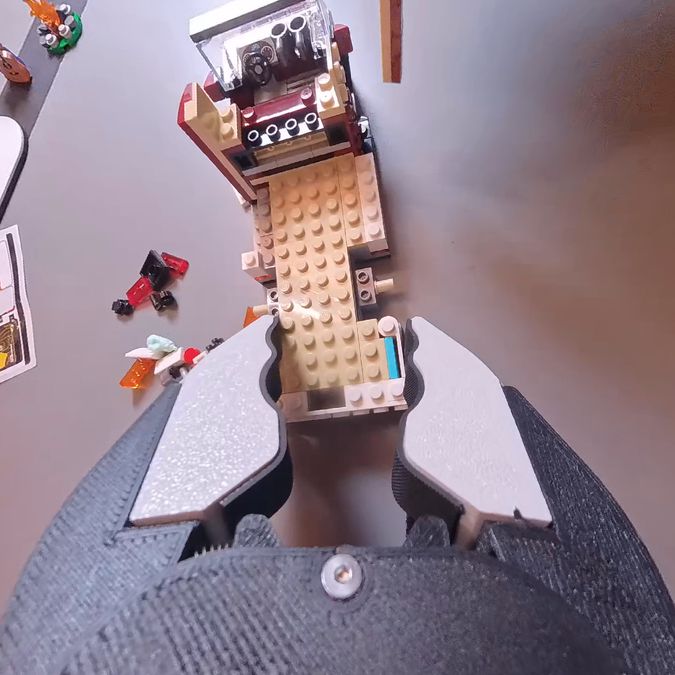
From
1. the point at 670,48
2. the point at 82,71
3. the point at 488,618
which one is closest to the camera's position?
the point at 488,618

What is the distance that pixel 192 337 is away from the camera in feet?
0.577

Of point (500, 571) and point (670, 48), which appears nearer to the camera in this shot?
point (500, 571)

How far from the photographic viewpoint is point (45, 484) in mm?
181

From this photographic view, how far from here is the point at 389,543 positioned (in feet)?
0.436

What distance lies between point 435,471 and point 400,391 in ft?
0.180

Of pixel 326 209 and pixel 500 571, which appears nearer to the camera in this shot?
pixel 500 571

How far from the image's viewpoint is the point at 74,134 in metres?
0.228

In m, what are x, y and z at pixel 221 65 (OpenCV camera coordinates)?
(-0.046, -0.109, 0.140)

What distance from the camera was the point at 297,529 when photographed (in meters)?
0.143

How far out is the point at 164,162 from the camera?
20.4cm

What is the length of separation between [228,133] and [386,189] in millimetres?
72

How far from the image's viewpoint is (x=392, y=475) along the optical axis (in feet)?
0.443

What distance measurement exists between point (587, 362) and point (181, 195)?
21.5cm

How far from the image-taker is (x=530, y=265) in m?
0.139

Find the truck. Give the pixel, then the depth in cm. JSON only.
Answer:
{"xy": [316, 254], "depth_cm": 14.4}

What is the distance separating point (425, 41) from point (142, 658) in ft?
0.784

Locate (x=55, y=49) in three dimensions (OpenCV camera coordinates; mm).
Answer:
(-196, -200, 246)
